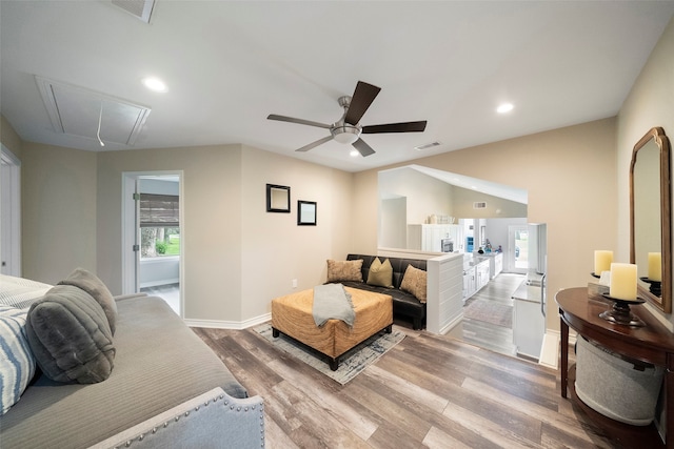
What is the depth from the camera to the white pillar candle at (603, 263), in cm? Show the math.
Edges: (598, 250), (598, 276)
Actual size across the view ≈ 21.5 cm
Size in pixels = 276 − 250 = 26 px
Focal length ≈ 240 px
Distance = focal length × actual size ÷ size in pixels = 240 × 21.5 ÷ 26 = 198.5 cm
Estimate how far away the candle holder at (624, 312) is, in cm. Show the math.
Edges: (599, 316), (641, 321)
Actual size across the view ≈ 24.8 cm
Size in pixels = √((641 − 599)² + (321 − 316)²) = 42 px
Distance = focal length × actual size ÷ size in pixels = 240 × 24.8 ÷ 42 = 141.7 cm
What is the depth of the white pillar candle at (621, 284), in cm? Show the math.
Edges: (623, 262), (623, 299)
Actual size across the view ≈ 20.9 cm
Size in pixels = 299 − 262 = 37 px
Distance = focal length × actual size ÷ size in pixels = 240 × 20.9 ÷ 37 = 135.6 cm
